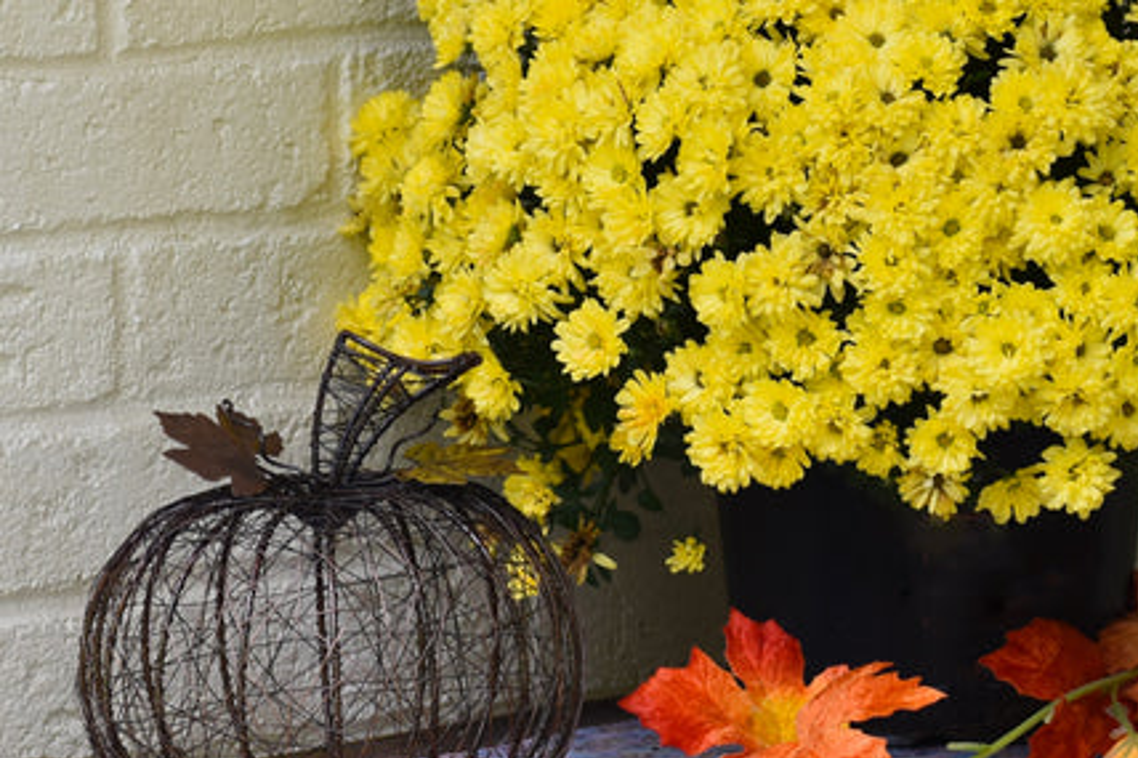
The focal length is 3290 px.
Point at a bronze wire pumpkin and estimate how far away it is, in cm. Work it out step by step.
Pixel: (333, 642)
Edge pixels: (94, 748), (546, 546)
Size in the image = √((546 − 94)² + (748 − 546)²) = 495 px
Real size ≈ 21.6 cm
Depth = focal length × real size ÷ size in the image = 3290 × 21.6 ÷ 495 = 143.6 cm
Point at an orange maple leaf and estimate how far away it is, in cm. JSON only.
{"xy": [780, 732], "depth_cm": 139.0}
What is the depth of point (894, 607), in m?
1.546
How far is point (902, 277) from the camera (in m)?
1.414
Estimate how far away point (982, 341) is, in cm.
141.6
